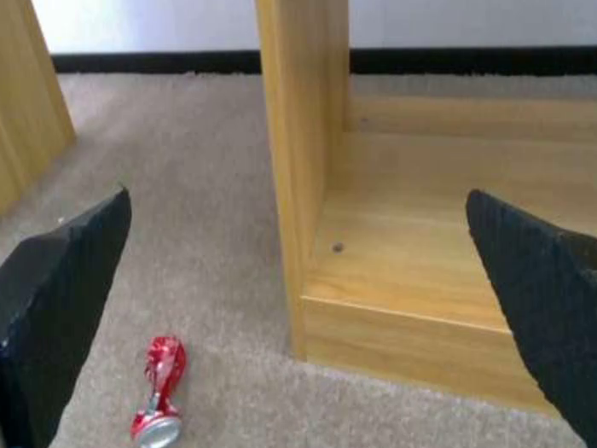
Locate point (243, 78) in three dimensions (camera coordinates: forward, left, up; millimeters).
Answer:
(1071, 146, 289)

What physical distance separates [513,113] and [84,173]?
835 millimetres

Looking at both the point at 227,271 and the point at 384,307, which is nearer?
the point at 384,307

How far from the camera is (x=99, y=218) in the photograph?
104 mm

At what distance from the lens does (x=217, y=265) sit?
654mm

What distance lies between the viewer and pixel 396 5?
0.927 meters

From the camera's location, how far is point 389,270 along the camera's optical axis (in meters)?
0.478

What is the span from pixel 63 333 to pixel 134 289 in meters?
0.597

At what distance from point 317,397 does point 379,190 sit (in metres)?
0.222

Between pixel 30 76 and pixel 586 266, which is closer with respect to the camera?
pixel 586 266

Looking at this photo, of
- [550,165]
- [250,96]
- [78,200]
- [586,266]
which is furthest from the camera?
[250,96]

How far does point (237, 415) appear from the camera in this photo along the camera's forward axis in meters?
0.494

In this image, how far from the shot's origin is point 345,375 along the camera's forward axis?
51.1 centimetres

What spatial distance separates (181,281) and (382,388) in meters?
0.328

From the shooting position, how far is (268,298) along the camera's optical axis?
1.979 ft

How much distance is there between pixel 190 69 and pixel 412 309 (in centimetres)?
89.0

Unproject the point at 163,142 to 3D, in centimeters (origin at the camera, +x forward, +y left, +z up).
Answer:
(91.4, 30.9, 13.8)

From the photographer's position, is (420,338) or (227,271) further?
(227,271)

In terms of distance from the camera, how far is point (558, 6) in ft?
2.813

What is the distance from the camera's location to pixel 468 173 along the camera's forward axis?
0.575m

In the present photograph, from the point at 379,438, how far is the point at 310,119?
0.899 ft

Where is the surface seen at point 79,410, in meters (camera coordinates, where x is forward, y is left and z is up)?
(0.515, 0.283, -0.181)

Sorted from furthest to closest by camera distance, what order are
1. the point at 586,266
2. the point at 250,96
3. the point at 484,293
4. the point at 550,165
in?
the point at 250,96, the point at 550,165, the point at 484,293, the point at 586,266
